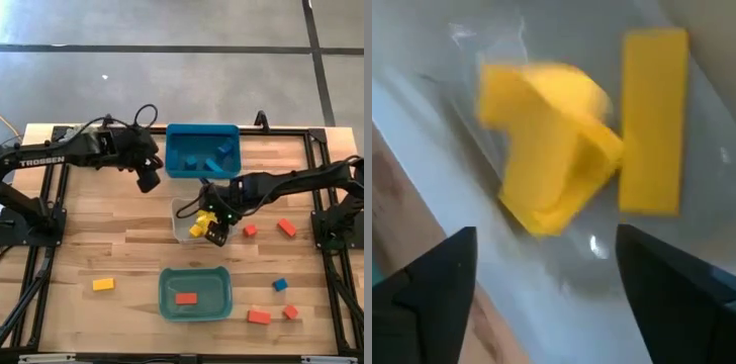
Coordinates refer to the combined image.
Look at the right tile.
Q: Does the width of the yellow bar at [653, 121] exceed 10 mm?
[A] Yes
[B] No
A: [A]
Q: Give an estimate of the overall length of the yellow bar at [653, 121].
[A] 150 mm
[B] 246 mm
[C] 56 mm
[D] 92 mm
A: [D]
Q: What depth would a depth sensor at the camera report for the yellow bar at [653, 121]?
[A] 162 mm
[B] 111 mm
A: [A]
